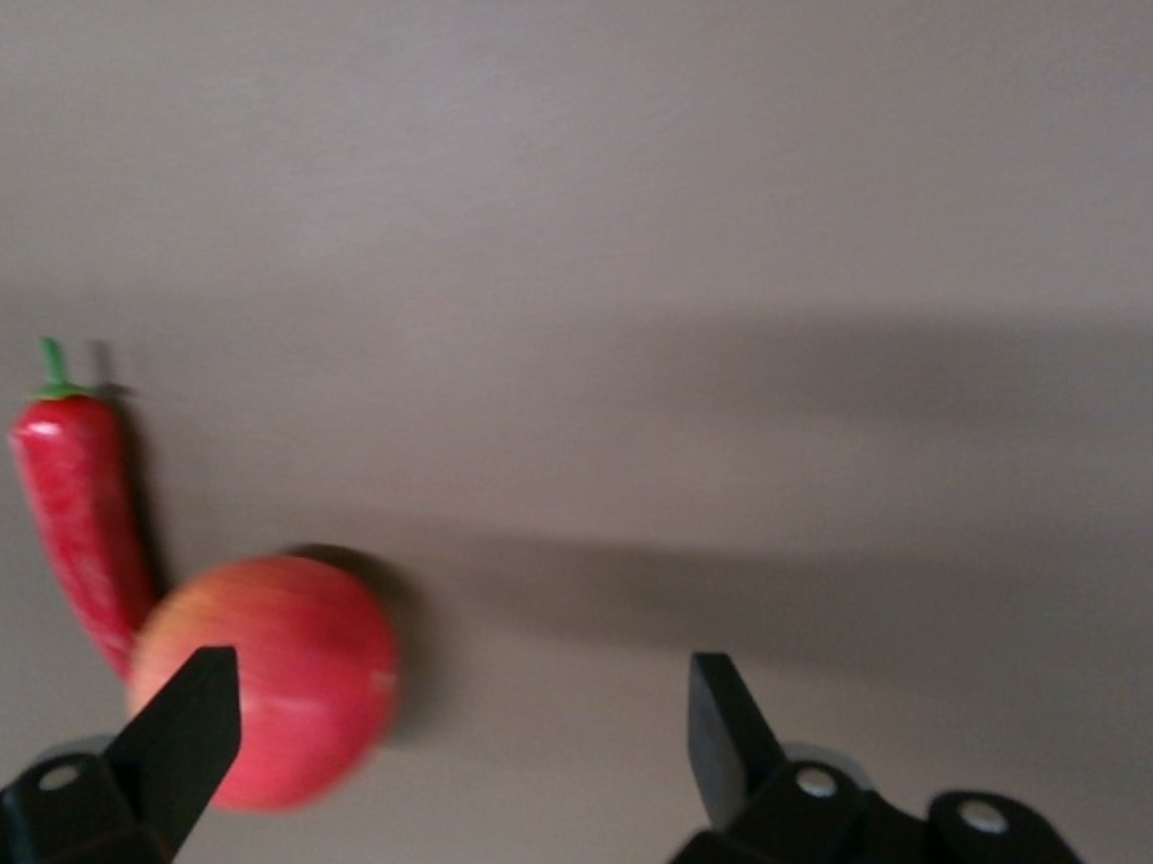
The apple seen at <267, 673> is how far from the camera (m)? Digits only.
0.22
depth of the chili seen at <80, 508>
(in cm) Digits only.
27
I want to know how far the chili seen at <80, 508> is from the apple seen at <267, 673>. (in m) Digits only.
0.10
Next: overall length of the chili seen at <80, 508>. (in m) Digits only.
0.12
